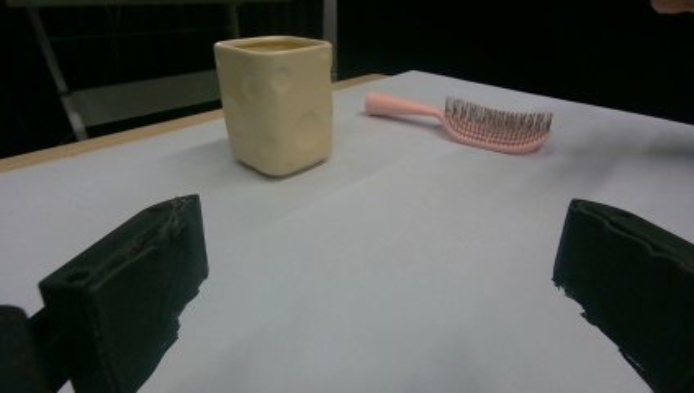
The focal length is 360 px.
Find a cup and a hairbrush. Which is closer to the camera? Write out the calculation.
Cup: at (277, 102), depth ≈ 28.3 cm
Hairbrush: at (475, 123), depth ≈ 41.4 cm
Depths: 28.3 < 41.4
Closer to the camera: cup
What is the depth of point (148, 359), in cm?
6.7
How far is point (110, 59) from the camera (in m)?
1.426
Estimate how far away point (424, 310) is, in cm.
19.8
